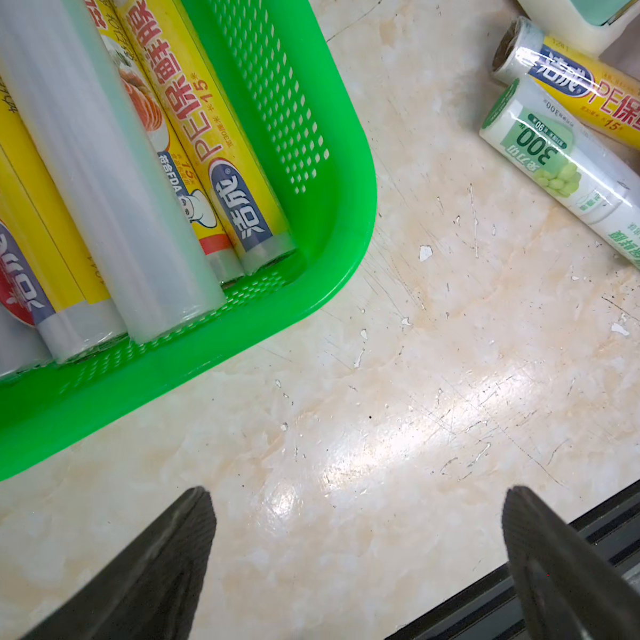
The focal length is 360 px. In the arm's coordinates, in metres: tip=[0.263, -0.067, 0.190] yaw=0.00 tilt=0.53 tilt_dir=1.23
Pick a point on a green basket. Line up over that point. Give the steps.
Green basket: pixel (337, 233)
Spot straight below the gripper: (309, 384)
Offset right in the picture ≈ 0.008 m
Offset up in the picture ≈ 0.089 m
Picture right, in the arm's axes = (cos(yaw), sin(yaw)) = (cos(0.00), sin(0.00)) = (1.000, 0.000)
Picture up, in the arm's axes = (-sin(yaw), cos(yaw)) = (0.000, 1.000)
Move = offset right · picture right + offset up · picture up = 0.008 · (1.000, 0.000) + 0.089 · (0.000, 1.000) = (0.008, 0.089) m
Goal = tip + move = (0.263, -0.067) + (0.008, 0.089) = (0.271, 0.022) m
Length of the move = √(0.008² + 0.089²) = 0.089 m
Already lined up (within 0.02 m)? 0.089 ≥ 0.02, so no
